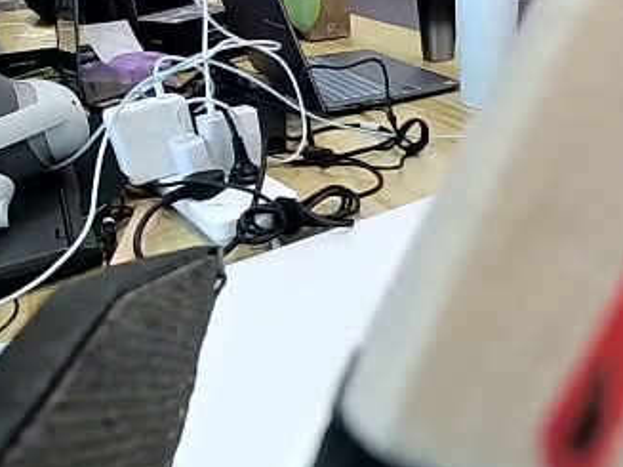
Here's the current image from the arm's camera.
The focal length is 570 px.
Range to the point at column 120, row 340? Give it in centimeters. Answer in a sentence.

It's about 7.3 cm away.

Less than 30 cm from the camera: is that where the point at column 321, row 159 is? Yes or no?

no

Which is closer to the camera if you compare the point at column 498, row 2 and the point at column 96, row 220? Tell me briefly.

the point at column 96, row 220

is the camera less than 40 cm away from the point at column 372, row 176
Yes or no?

no

Give me the range from the camera to the point at column 174, row 197. Give it in centimeters. Tell me briefly.

Approximately 59.5 cm.

What's the distance from my viewpoint to the point at column 8, row 124? Give it in centimeters. Tell me briefly.

Close to 59.9 cm.

